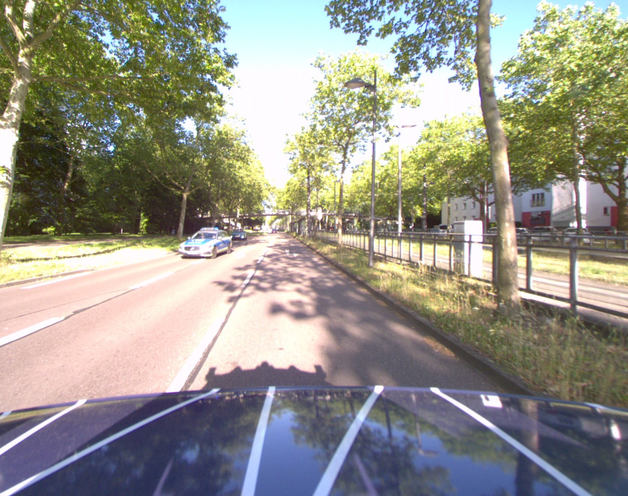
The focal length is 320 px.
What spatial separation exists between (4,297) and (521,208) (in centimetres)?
6398

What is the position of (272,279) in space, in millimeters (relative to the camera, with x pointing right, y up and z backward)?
(-1415, -1018, -10165)

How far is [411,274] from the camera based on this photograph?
8893 millimetres

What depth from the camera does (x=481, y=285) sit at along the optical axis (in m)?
6.00

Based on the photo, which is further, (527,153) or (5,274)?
(527,153)

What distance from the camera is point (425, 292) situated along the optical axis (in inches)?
249

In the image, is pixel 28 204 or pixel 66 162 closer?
pixel 28 204

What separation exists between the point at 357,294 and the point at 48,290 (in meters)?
8.65

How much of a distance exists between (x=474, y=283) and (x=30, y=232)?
29612 millimetres

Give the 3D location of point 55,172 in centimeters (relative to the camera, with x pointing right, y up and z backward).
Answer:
(-2197, 636, -2380)

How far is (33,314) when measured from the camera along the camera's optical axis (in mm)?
5940

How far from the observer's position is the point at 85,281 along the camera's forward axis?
9.62 meters

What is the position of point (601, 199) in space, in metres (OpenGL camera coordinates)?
(34.33, 6.08, -43.33)

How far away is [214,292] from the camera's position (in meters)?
8.32

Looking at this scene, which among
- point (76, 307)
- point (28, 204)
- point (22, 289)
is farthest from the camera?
point (28, 204)

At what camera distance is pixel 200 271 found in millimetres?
12313

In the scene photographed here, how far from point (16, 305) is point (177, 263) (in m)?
7.91

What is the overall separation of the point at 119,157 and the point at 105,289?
36.2 m

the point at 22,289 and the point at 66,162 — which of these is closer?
the point at 22,289

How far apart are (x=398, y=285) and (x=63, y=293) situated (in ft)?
28.3

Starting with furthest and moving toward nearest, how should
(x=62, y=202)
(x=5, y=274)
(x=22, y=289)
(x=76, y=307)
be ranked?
(x=62, y=202), (x=5, y=274), (x=22, y=289), (x=76, y=307)

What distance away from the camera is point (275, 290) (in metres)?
8.50

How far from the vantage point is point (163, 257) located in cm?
1754
